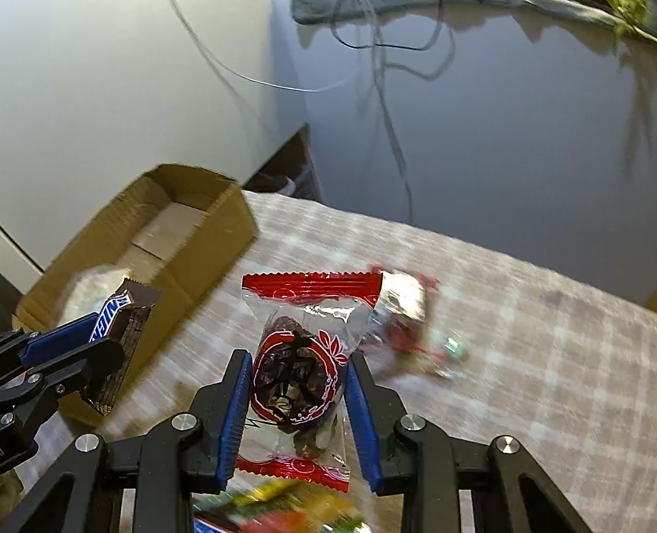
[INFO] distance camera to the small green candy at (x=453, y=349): 21.1 centimetres.
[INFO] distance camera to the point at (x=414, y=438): 7.2 centimetres.
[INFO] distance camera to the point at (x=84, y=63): 26.7 centimetres.
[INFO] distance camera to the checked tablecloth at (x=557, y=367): 18.5 centimetres.
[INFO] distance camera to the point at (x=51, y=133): 26.7 centimetres.
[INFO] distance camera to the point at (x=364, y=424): 8.2 centimetres.
